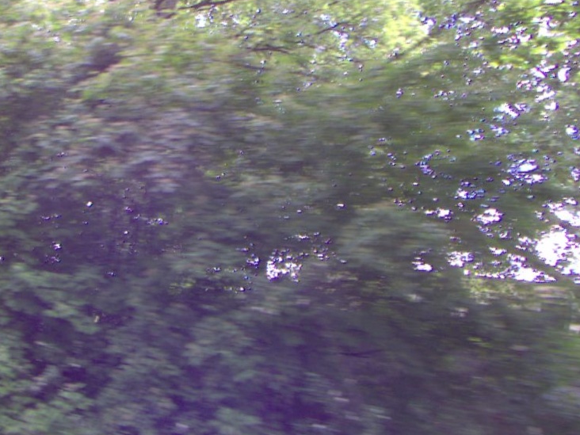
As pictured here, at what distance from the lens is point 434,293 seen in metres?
5.48

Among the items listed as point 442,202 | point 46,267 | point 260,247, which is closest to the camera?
point 260,247

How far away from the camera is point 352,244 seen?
197 inches

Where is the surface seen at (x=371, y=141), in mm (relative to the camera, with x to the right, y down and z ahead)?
(488, -450, 5200)

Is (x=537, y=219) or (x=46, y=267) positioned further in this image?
(x=46, y=267)

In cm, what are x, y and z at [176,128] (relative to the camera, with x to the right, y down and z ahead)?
(-82, -61, 564)

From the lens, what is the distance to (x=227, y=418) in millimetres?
4961

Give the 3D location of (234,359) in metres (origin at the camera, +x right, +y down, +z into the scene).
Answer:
(-0.37, 0.90, 5.13)

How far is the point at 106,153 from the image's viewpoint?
20.0ft

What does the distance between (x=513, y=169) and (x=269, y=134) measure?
1.66 meters

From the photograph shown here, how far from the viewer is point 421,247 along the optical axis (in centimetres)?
484

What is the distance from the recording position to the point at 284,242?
545 centimetres

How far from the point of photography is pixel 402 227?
4977 mm

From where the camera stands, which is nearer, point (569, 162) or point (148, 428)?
point (148, 428)

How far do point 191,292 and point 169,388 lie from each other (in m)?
0.92

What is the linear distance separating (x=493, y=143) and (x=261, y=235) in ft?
5.47

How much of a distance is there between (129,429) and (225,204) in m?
1.73

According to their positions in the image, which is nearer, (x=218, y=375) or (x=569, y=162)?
(x=218, y=375)

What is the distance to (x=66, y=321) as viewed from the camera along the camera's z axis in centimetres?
580

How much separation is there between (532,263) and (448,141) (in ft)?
3.67

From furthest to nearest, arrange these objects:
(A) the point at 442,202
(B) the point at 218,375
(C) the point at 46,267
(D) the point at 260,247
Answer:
(C) the point at 46,267
(A) the point at 442,202
(D) the point at 260,247
(B) the point at 218,375

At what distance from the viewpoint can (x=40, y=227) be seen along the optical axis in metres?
6.77

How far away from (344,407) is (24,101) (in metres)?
3.53
